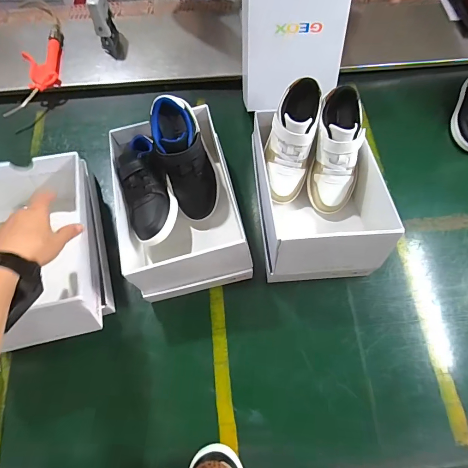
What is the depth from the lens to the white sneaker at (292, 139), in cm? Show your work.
Edges: (306, 76), (277, 203)
Real size across the view ≈ 22.0 cm
Apparent size = sqrt((306 - 277)^2 + (203 - 76)^2) = 130 px
Focal length ≈ 350 px
Depth = focal length * real size / apparent size = 350 * 22.0 / 130 = 59.2 cm
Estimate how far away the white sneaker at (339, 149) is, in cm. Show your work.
Edges: (351, 84), (324, 214)
Real size across the view ≈ 22.3 cm
Apparent size = sqrt((351 - 324)^2 + (214 - 84)^2) = 133 px
Depth = focal length * real size / apparent size = 350 * 22.3 / 133 = 58.7 cm
